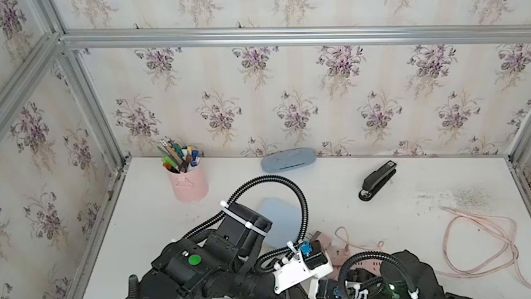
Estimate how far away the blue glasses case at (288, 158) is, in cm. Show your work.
Edges: (262, 166), (315, 151)
Actual span: about 15.7 cm
Apparent span = sqrt((315 - 262)^2 + (166 - 151)^2) = 55 px
Focal length: about 420 px
Depth = focal length * actual span / apparent span = 420 * 15.7 / 55 = 119.9 cm
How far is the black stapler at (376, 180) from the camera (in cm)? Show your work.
Edges: (357, 197), (396, 162)
Actual span: about 14.9 cm
Apparent span = sqrt((396 - 357)^2 + (197 - 162)^2) = 52 px
Depth = focal length * actual span / apparent span = 420 * 14.9 / 52 = 120.3 cm
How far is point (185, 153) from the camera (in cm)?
106.3
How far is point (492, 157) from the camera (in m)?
1.260
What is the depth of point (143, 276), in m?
0.496
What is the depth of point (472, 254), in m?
1.017
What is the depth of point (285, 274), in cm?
61.6
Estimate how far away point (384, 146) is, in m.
1.242
